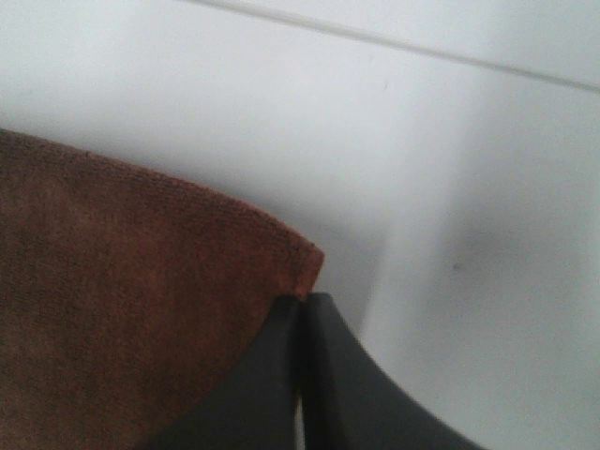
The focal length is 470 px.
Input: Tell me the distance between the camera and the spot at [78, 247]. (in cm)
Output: Approx. 16.3 cm.
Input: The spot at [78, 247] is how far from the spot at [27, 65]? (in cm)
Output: Approx. 8.1 cm.
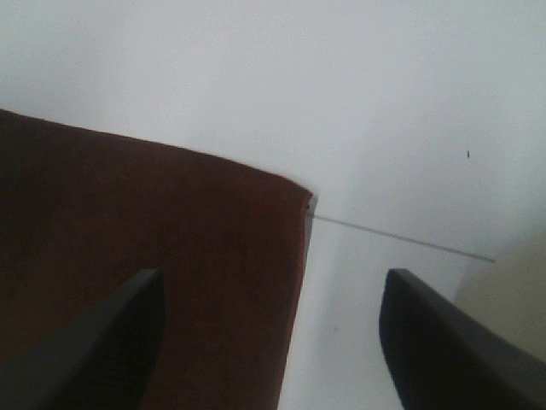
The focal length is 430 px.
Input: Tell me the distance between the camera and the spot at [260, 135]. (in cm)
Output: Approx. 37.6 cm.
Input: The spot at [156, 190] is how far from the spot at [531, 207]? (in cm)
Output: Approx. 30.4 cm.
